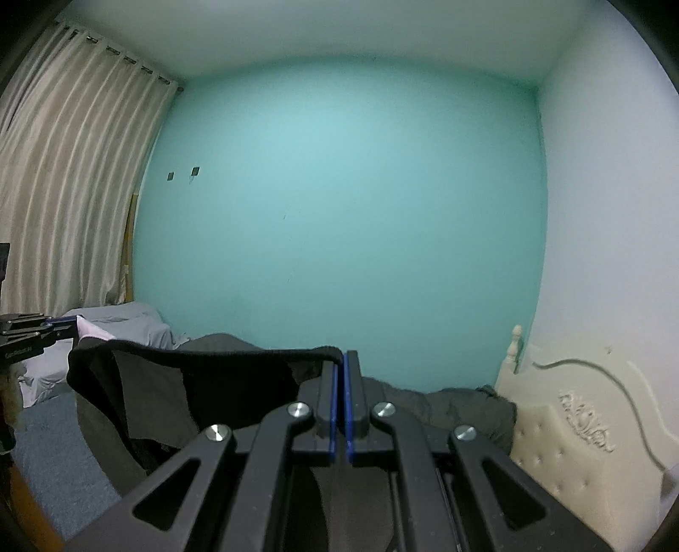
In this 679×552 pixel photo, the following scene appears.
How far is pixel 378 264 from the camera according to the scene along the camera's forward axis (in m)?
1.236

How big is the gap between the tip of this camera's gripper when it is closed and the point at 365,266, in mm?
1139

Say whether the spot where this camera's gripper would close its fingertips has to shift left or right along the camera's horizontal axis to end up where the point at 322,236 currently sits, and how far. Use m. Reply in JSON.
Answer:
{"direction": "left", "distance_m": 0.084}

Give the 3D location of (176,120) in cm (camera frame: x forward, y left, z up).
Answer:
(145.0, 129.4, 135.9)

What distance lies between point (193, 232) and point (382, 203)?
1145mm

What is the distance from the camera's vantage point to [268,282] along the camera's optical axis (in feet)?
4.432

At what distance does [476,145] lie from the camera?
42.68 inches

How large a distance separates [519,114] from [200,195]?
2034 mm

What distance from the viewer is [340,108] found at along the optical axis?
4.029 feet

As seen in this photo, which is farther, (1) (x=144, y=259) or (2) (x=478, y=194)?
(1) (x=144, y=259)

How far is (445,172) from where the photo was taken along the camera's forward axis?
1136 millimetres

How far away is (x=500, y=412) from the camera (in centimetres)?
84.2

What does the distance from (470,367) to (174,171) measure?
87.76 inches

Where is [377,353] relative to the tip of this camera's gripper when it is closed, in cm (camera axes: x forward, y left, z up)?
(112.2, -18.8, -26.4)

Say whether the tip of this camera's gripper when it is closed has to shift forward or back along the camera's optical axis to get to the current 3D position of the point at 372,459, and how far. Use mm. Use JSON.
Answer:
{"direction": "back", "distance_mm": 59}

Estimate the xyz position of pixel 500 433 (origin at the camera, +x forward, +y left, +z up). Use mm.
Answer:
(774, -634, -559)

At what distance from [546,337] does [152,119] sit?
2878 millimetres

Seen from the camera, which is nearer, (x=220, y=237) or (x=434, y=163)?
(x=434, y=163)

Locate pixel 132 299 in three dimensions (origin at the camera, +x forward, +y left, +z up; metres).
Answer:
(1.526, 1.556, -0.063)

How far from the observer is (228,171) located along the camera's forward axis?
1.376m

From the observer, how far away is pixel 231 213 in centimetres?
138.0

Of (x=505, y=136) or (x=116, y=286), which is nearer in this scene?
(x=505, y=136)

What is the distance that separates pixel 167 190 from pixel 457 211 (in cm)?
185.3

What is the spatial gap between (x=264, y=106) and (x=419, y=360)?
5.750 feet

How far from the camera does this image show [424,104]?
112.6 centimetres
